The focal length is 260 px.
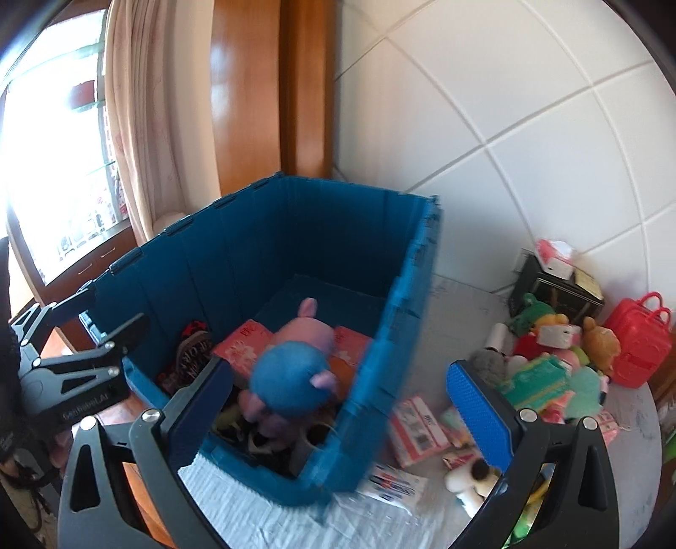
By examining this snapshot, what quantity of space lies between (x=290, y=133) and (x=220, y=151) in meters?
0.285

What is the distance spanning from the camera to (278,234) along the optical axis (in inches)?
25.63

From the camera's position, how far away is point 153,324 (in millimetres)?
359

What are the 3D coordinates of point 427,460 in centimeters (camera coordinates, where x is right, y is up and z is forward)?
(16.0, -31.0, 36.7)

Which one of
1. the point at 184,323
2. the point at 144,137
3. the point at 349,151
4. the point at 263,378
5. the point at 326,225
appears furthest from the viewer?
the point at 144,137

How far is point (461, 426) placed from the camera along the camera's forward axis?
0.374 m

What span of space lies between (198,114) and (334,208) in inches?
37.84

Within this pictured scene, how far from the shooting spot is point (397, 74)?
524 millimetres

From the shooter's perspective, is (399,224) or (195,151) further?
(195,151)

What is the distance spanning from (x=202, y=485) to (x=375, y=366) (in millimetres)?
409

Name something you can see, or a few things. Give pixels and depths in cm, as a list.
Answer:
- tabletop [456, 304]: 70.1 cm
- pig plush [292, 372]: 26.7 cm
- blue crate [380, 338]: 20.9 cm
- flat pink packet [416, 427]: 37.6 cm

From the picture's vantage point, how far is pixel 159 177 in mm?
1073

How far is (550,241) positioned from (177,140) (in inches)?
67.02

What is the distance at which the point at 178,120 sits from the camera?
3.188ft

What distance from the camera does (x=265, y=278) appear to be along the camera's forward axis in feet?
2.113

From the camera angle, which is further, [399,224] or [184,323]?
[399,224]

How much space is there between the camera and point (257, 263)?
1.974 ft

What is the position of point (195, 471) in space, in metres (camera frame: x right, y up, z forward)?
(-0.254, -0.332, 0.324)
